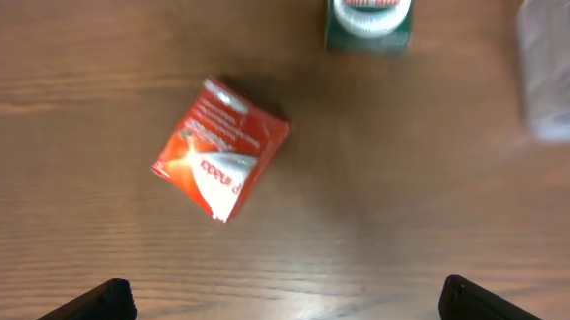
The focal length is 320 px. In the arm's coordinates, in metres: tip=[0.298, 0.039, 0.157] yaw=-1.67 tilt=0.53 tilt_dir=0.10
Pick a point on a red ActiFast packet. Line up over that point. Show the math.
Red ActiFast packet: at (228, 137)
Going straight down, the gripper lands at: (301, 234)
Offset right in the image ≈ -0.050 m
Offset up in the image ≈ 0.071 m
Image right, in the arm's axes = (cos(yaw), sin(yaw)) = (cos(-1.67), sin(-1.67)) = (-0.099, -0.995)
Image up, in the arm's axes = (-sin(yaw), cos(yaw)) = (0.995, -0.099)
Move = offset right × image right + offset up × image up = -0.050 × (-0.099, -0.995) + 0.071 × (0.995, -0.099) = (0.076, 0.043) m
Goal = tip + move = (0.298, 0.039) + (0.076, 0.043) = (0.374, 0.082) m
Length of the move = √(0.076² + 0.043²) = 0.087 m
Lined up before the move (within 0.02 m)? 0.087 ≥ 0.02, so no
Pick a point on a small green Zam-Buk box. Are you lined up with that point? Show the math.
Small green Zam-Buk box: at (369, 24)
Going straight down, the gripper lands at: (301, 234)
Offset right in the image ≈ 0.050 m
Offset up in the image ≈ 0.153 m
Image right, in the arm's axes = (cos(yaw), sin(yaw)) = (cos(-1.67), sin(-1.67)) = (-0.099, -0.995)
Image up, in the arm's axes = (-sin(yaw), cos(yaw)) = (0.995, -0.099)
Move = offset right × image right + offset up × image up = 0.050 × (-0.099, -0.995) + 0.153 × (0.995, -0.099) = (0.147, -0.065) m
Goal = tip + move = (0.298, 0.039) + (0.147, -0.065) = (0.445, -0.026) m
Length of the move = √(0.147² + (-0.065)²) = 0.161 m
Lined up (within 0.02 m)? 0.161 ≥ 0.02, so no
